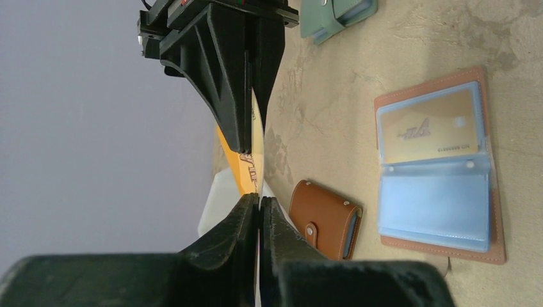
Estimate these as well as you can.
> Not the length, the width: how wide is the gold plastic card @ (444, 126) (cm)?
5.4
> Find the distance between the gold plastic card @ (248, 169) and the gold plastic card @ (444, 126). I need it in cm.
18.4
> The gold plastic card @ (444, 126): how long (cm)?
8.5
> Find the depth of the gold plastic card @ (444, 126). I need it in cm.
24.2
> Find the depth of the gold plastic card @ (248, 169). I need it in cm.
16.8
